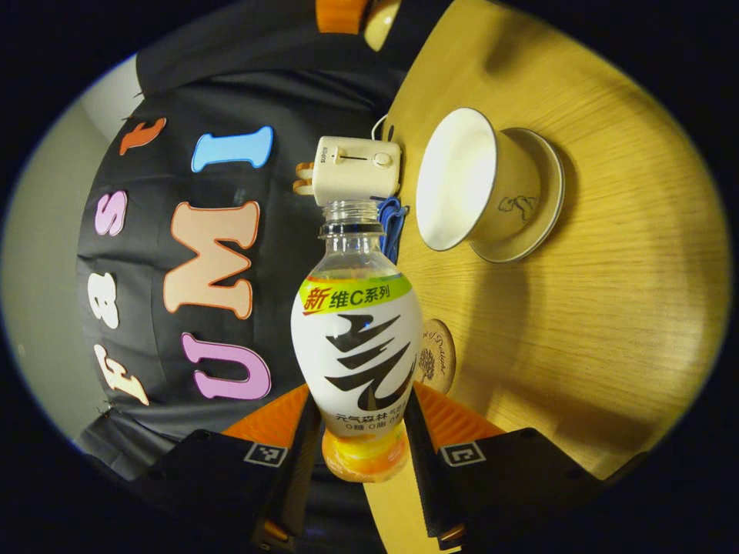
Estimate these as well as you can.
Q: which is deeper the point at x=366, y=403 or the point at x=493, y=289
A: point at x=493, y=289
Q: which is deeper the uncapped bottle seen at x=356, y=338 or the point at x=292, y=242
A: point at x=292, y=242
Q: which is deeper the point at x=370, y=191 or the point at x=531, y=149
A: point at x=370, y=191
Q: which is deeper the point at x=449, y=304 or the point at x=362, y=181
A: point at x=362, y=181
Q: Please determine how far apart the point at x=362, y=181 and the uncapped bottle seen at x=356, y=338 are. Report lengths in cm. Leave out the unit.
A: 37.1
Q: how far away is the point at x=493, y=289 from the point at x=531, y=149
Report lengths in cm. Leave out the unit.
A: 10.1
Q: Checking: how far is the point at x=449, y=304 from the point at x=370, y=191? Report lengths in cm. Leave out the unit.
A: 29.2
